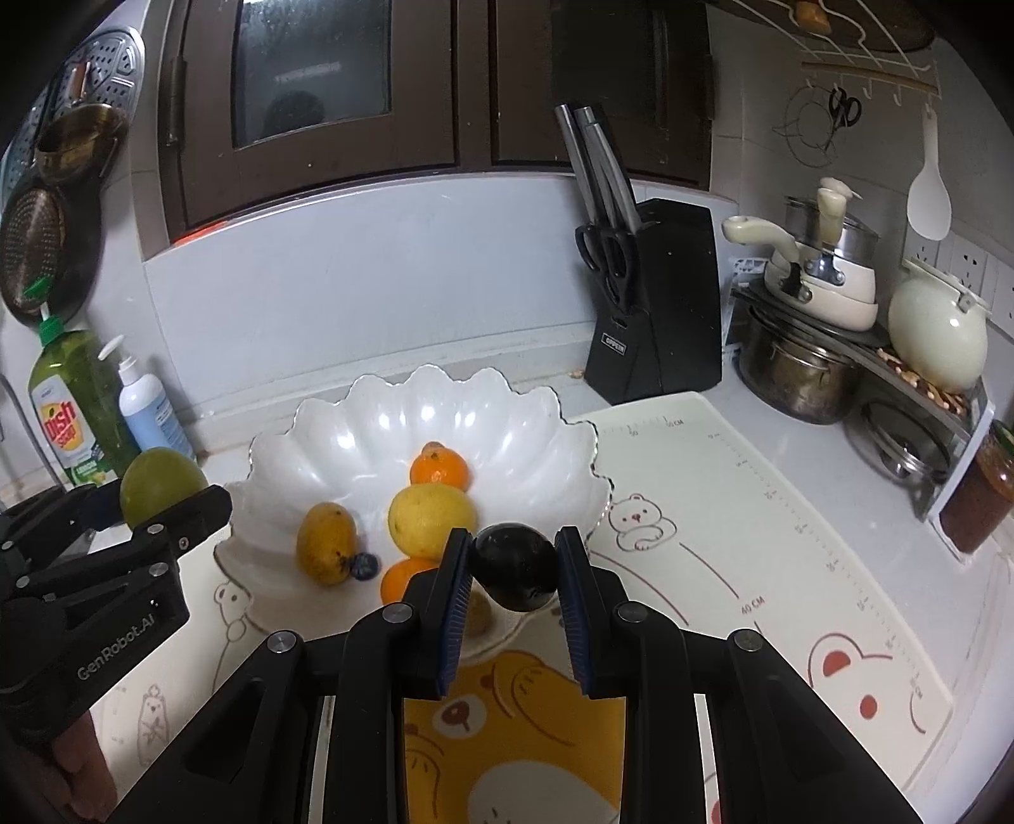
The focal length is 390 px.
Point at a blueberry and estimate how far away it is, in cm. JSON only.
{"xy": [363, 566], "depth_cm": 24.7}
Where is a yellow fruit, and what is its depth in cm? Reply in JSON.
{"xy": [431, 517], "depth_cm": 23.7}
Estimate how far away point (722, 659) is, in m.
0.062
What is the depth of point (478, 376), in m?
0.360
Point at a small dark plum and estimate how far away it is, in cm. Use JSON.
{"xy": [517, 566], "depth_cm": 10.5}
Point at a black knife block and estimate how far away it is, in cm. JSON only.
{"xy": [653, 305], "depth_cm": 35.4}
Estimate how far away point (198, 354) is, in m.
0.327
